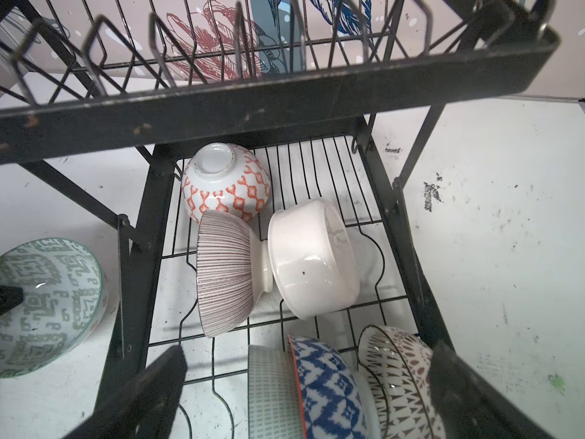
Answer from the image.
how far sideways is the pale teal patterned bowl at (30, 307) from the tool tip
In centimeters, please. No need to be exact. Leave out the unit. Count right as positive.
-30
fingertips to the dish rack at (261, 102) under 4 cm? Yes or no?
no
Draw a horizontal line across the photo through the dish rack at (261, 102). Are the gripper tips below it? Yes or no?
yes
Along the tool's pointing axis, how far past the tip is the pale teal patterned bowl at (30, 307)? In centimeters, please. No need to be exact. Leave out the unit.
14
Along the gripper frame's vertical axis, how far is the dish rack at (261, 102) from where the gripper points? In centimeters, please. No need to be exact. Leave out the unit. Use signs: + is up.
8
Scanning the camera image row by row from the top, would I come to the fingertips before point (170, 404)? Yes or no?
yes
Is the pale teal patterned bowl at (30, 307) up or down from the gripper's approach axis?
down
